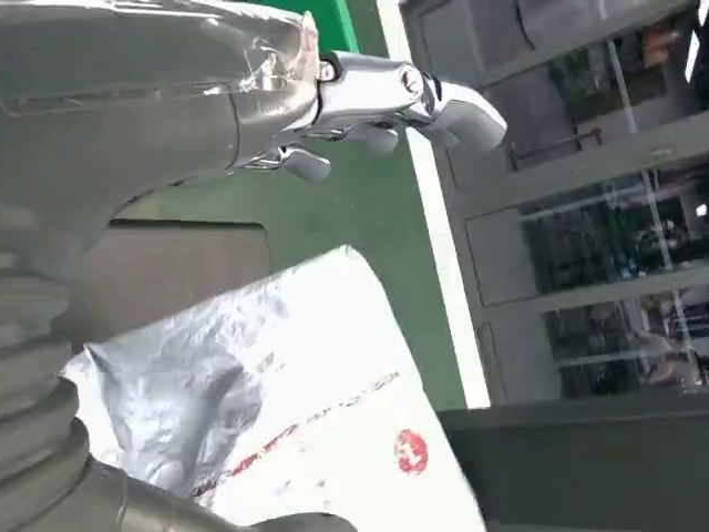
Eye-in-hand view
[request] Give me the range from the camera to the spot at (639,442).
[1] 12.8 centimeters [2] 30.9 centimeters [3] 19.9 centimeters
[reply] [3] 19.9 centimeters
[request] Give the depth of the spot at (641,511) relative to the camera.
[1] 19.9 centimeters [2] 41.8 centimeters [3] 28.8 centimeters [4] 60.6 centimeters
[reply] [1] 19.9 centimeters
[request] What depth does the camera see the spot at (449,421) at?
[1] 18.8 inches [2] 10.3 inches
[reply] [2] 10.3 inches
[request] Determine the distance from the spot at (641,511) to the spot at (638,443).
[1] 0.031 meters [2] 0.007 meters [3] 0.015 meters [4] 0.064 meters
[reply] [1] 0.031 meters
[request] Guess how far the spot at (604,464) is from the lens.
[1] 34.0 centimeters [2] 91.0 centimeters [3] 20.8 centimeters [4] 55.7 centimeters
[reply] [3] 20.8 centimeters
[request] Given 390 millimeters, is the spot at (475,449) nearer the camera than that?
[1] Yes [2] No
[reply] [1] Yes
